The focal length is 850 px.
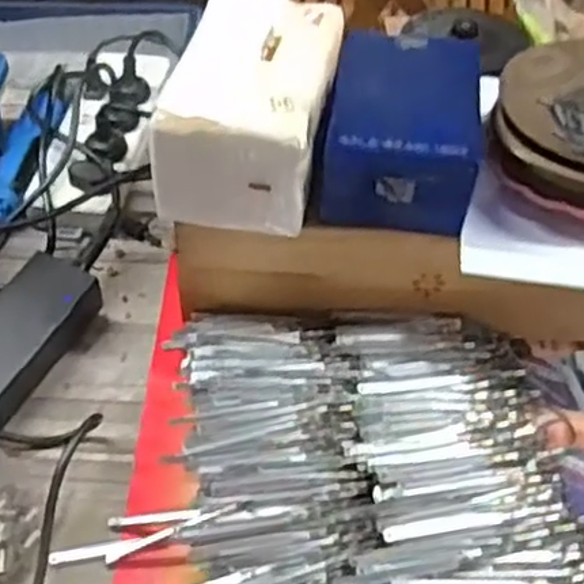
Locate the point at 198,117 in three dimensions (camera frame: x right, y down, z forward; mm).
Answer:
(-55, -100, 492)

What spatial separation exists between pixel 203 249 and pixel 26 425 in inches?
6.59

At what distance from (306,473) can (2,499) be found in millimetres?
185

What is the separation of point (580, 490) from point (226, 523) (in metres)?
0.22

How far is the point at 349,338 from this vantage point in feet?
1.92

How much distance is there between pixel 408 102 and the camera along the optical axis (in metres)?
0.57

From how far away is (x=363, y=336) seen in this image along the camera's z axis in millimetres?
588

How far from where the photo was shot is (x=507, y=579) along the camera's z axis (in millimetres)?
476

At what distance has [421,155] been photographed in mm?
515

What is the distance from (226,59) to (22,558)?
0.32 metres

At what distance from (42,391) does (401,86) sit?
31.5 cm

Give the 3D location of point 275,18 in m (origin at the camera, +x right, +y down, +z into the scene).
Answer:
(-0.013, -0.175, 0.555)

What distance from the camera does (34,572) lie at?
0.47 m

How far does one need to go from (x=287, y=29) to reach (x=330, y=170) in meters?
0.10

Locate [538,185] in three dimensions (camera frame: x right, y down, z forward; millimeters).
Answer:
(148, -65, 552)

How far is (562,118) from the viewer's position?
56.5 centimetres

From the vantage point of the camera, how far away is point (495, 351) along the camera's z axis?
603 mm

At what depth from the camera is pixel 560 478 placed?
53.3 cm
